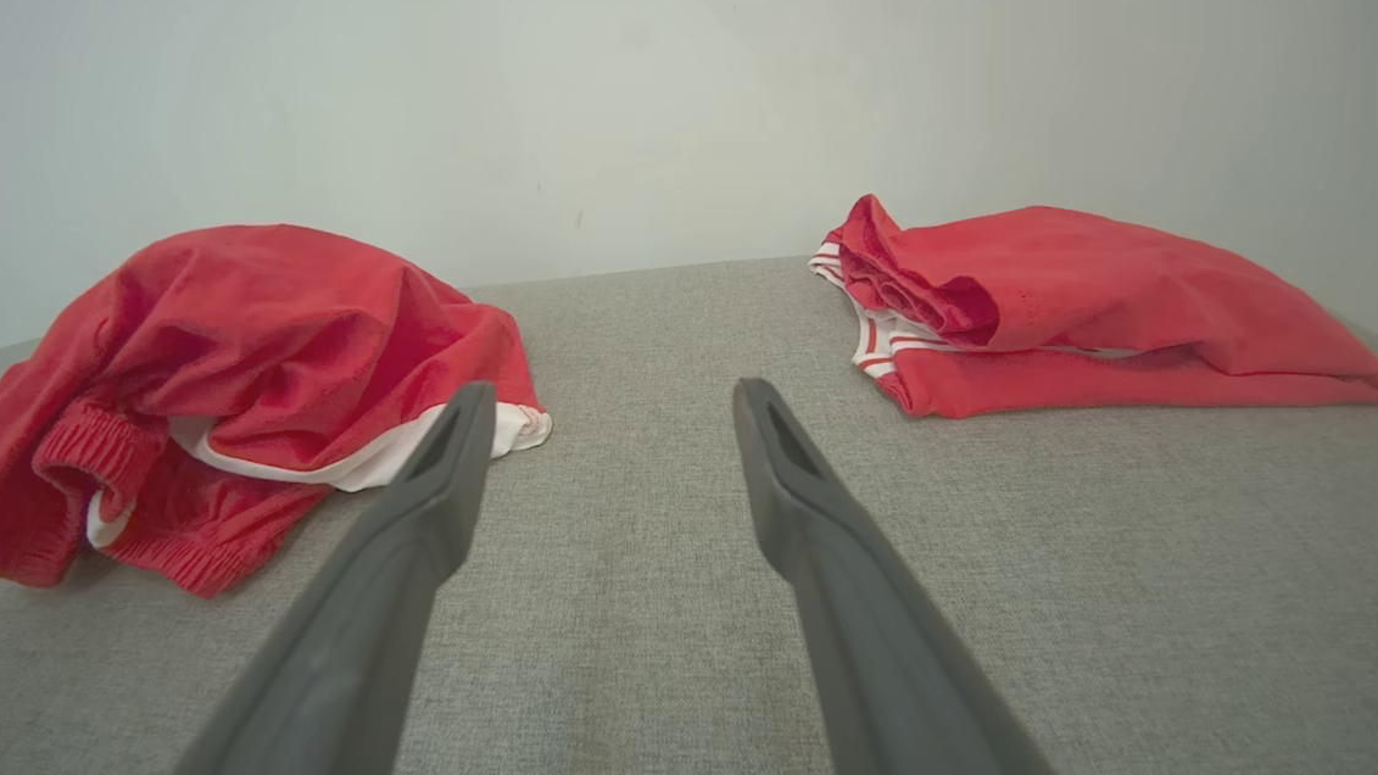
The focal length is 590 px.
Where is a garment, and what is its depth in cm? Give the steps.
Position in the image: (236, 383)
Opposite edges: (146, 249), (282, 541)
Size in the image = √((282 - 146)² + (541 - 249)²) = 322 px
Actual size ≈ 11.7 cm
Depth = focal length × actual size / size in the image = 590 × 11.7 / 322 = 21.4 cm
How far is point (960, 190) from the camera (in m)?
0.549
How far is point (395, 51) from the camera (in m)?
0.528
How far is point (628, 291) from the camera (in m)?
0.406
